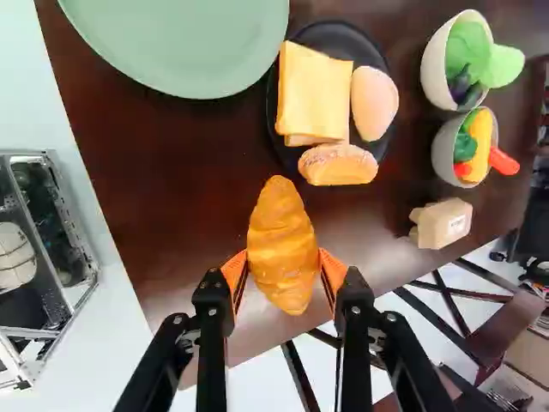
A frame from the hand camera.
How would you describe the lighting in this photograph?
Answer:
Bright, with glare on the table
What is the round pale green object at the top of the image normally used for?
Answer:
Serving or holding food
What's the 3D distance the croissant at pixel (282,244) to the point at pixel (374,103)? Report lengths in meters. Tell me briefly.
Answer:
Roughly 0.279m.
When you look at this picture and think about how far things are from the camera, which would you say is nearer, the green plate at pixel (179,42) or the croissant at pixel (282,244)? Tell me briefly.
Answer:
The croissant is nearer.
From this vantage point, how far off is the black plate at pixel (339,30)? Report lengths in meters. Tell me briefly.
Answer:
It's about 0.303m away.
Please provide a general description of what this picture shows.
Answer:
A black robotic gripper with orange finger pads holds a croissant-like item above a dark brown table set with plates, bowls and assorted food items that appear to be toys.
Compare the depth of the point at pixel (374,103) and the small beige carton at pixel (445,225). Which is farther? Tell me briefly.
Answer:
The small beige carton is the more distant one.
